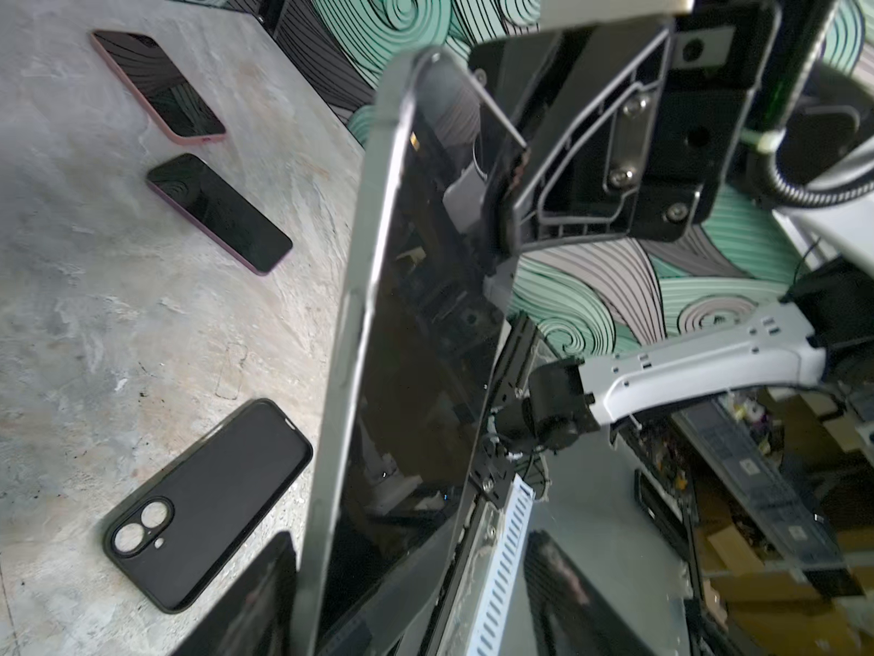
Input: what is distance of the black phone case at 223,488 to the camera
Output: Estimated at 29.6 cm.
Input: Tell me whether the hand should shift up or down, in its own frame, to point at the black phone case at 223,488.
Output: The gripper should go down.
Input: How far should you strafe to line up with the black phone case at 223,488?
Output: It comes to 14.8 cm to the left.
